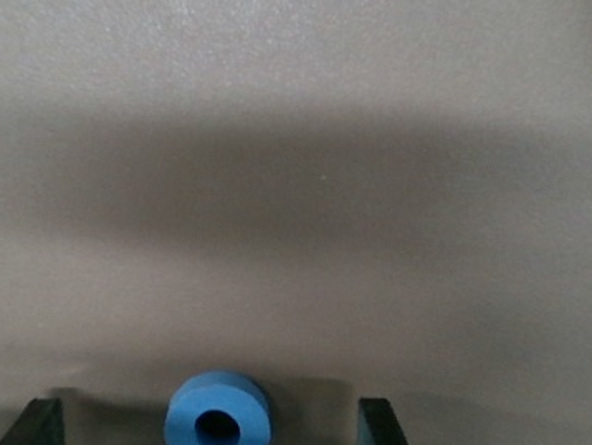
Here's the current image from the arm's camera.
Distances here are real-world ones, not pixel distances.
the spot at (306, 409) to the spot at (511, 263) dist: 6.1 centimetres
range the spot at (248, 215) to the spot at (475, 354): 6.5 centimetres
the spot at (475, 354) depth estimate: 16.1 centimetres
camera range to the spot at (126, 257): 14.8 centimetres
